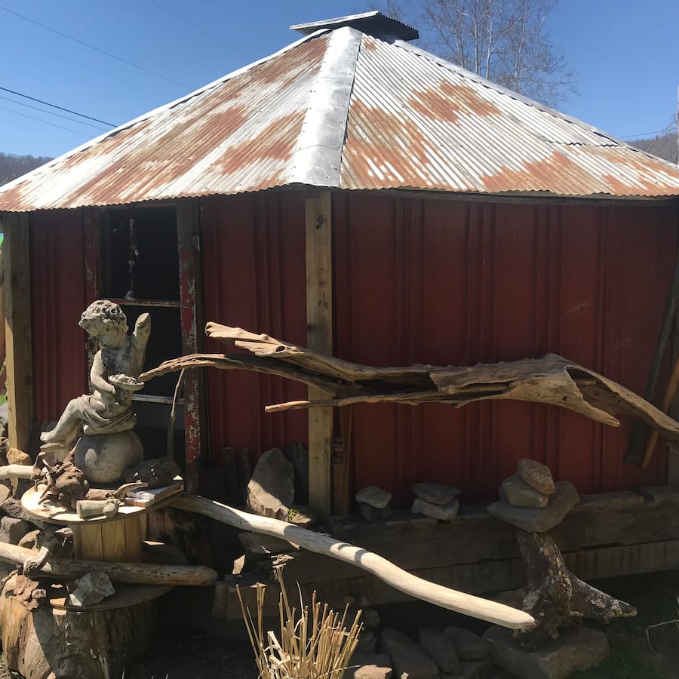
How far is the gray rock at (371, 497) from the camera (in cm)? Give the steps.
Opposite edges: (358, 491), (390, 501)
True size ≈ 24.1 cm
Apparent size = √((390 − 358)² + (501 − 491)²) = 34 px
Focal length ≈ 640 px
Distance = focal length × true size ÷ apparent size = 640 × 24.1 ÷ 34 = 453.6 cm
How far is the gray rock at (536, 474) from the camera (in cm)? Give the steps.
Opposite edges: (518, 461), (554, 488)
True size ≈ 30.9 cm
Apparent size = √((554 − 518)² + (488 − 461)²) = 45 px
Distance = focal length × true size ÷ apparent size = 640 × 30.9 ÷ 45 = 439.5 cm
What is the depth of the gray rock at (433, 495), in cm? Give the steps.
Opposite edges: (411, 488), (457, 497)
True size ≈ 34.1 cm
Apparent size = √((457 − 411)² + (497 − 488)²) = 47 px
Distance = focal length × true size ÷ apparent size = 640 × 34.1 ÷ 47 = 464.3 cm
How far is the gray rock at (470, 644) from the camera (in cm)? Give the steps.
Opposite edges: (444, 629), (489, 656)
True size ≈ 35.6 cm
Apparent size = √((489 − 444)² + (656 − 629)²) = 52 px
Distance = focal length × true size ÷ apparent size = 640 × 35.6 ÷ 52 = 438.2 cm
